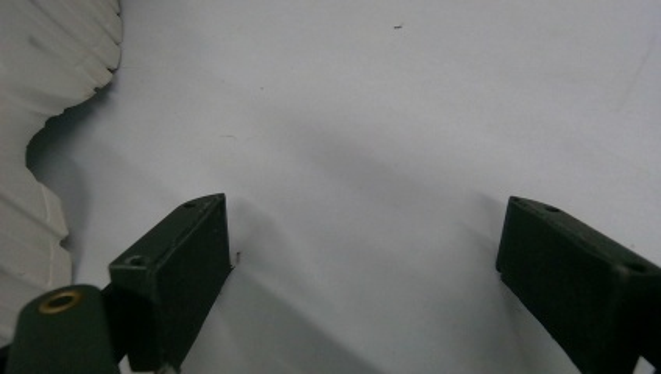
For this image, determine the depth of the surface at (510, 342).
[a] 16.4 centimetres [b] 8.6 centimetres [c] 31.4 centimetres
[b]
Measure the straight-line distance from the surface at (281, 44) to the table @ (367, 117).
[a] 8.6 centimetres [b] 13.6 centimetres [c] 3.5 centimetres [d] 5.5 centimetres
[d]
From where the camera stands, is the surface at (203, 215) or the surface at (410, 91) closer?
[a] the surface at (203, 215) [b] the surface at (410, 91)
[a]
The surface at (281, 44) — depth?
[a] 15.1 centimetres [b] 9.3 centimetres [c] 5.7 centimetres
[a]
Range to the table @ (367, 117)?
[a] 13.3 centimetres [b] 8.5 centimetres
[a]
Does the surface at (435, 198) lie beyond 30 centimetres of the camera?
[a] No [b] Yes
[a]
